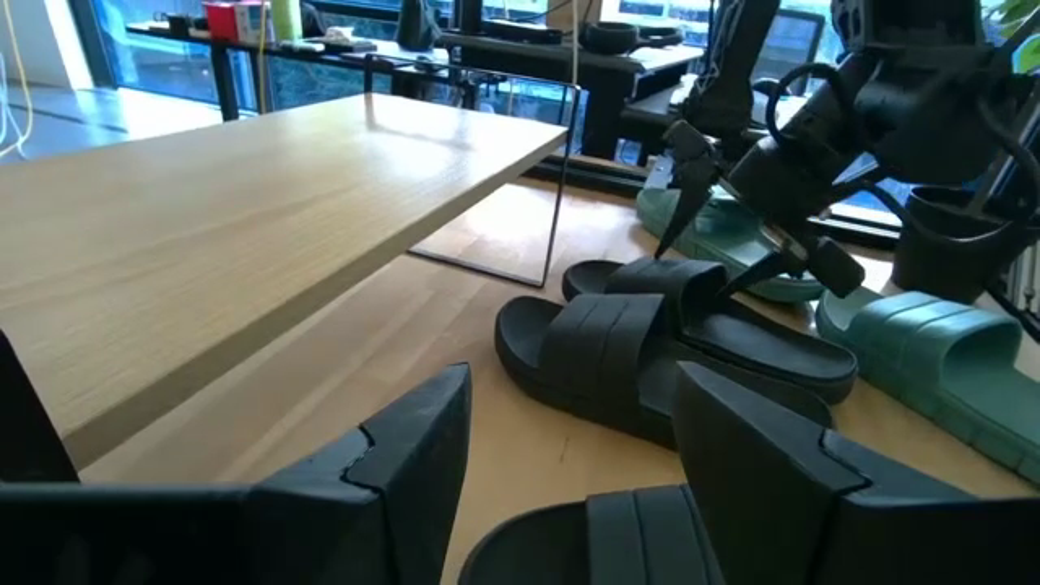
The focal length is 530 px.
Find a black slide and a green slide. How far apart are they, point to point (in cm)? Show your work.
Black slide: at (735, 333), depth ≈ 42.2 cm
Green slide: at (933, 346), depth ≈ 38.4 cm
Gap in the image plane ≈ 13.3 cm
Depth gap = 42.2 − 38.4 = 3.8 cm
Straight-line distance = √(gap in the image plane² + depth gap²) = √(13.3² + 3.8²) = 13.8 cm
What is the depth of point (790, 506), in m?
0.071
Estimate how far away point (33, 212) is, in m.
0.209
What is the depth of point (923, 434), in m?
0.372
